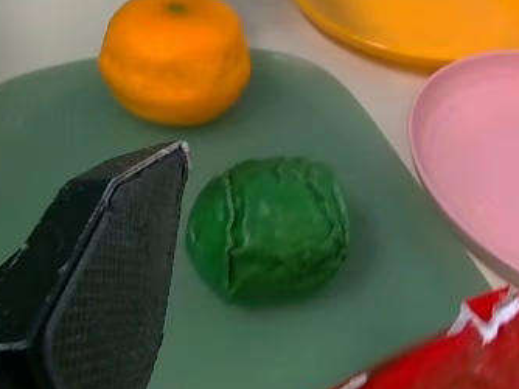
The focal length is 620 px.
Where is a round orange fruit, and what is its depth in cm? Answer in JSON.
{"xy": [174, 52], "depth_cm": 28.3}
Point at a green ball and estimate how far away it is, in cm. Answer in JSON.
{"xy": [268, 223], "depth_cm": 22.1}
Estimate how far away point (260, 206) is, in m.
0.223
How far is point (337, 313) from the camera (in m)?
0.249
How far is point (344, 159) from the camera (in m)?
0.319
